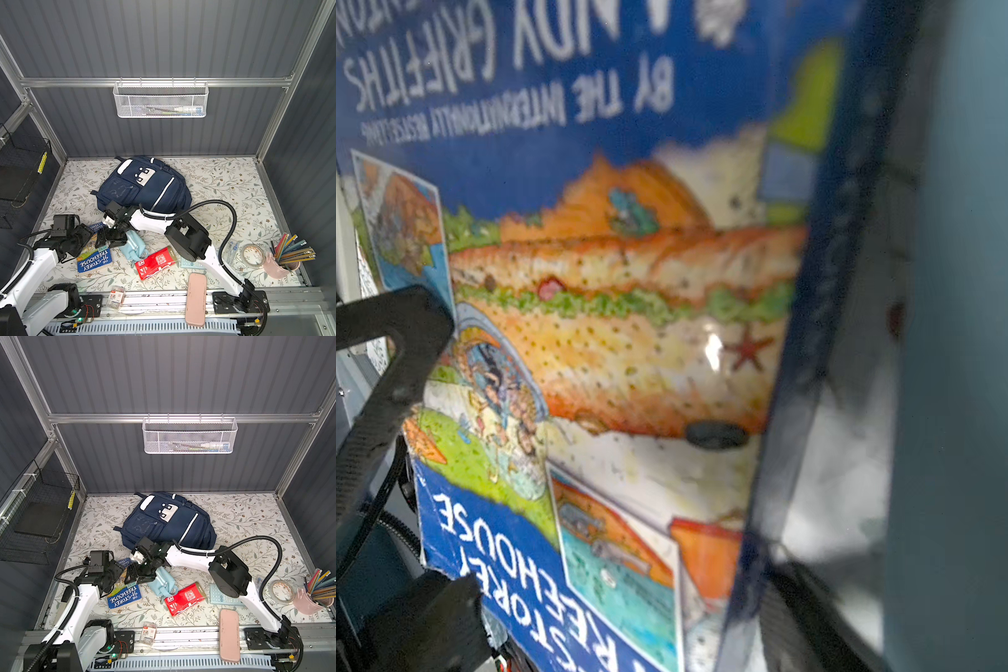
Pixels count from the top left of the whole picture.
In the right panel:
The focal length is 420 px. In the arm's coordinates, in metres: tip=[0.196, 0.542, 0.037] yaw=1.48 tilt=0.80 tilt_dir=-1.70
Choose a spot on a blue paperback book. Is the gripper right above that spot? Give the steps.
Blue paperback book: at (598, 322)
Going straight down, the gripper lands at: (620, 599)
Error right in the picture ~ -0.004 m
Error up in the picture ~ 0.061 m
Picture right, in the arm's axes = (cos(yaw), sin(yaw)) = (cos(1.48), sin(1.48)) = (0.091, 0.996)
Picture up, in the arm's axes = (-sin(yaw), cos(yaw)) = (-0.996, 0.091)
Move = error right * picture right + error up * picture up = -0.004 * (0.091, 0.996) + 0.061 * (-0.996, 0.091) = (-0.061, 0.002) m
Target = tip + move = (0.196, 0.542) + (-0.061, 0.002) = (0.135, 0.544) m
Distance to move = sqrt((-0.061)**2 + 0.002**2) = 0.061 m
Lined up (within 0.02 m)? 0.061 >= 0.02, so no
